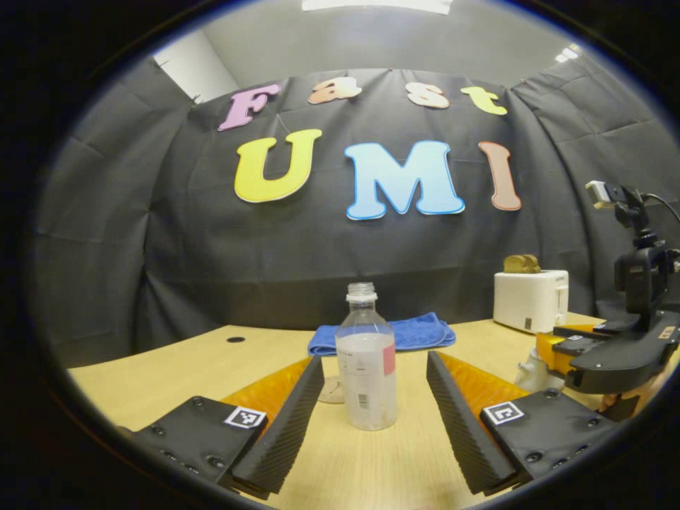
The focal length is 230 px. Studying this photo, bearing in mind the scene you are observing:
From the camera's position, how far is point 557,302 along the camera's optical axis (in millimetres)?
331

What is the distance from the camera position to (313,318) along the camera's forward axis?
0.69 m

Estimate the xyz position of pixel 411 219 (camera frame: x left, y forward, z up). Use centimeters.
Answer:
(-21.7, 66.3, 12.4)

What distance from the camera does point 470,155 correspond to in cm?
65.6

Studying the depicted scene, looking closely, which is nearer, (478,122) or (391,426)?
(391,426)

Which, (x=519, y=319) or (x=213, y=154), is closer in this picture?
(x=519, y=319)

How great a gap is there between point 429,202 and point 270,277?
57.6 centimetres

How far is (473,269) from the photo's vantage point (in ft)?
2.05

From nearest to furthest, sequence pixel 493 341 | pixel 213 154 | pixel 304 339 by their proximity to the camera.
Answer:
pixel 493 341
pixel 304 339
pixel 213 154

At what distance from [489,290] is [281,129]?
3.391 ft

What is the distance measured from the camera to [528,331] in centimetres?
38.1

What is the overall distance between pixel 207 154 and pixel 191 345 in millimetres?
875

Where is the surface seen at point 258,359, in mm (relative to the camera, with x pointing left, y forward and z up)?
(203, 462, -277)

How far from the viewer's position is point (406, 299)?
648 mm

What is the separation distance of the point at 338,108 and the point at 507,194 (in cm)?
76.9

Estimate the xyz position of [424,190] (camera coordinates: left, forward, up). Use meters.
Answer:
(-0.267, 0.663, 0.237)

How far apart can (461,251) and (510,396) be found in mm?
656

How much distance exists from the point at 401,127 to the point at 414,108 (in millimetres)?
156

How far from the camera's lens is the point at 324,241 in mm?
695

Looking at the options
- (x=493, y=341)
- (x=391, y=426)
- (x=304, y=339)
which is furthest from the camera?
(x=304, y=339)

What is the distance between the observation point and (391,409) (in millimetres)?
198

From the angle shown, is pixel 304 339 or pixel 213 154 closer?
pixel 304 339

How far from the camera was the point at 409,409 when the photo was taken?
0.762 feet
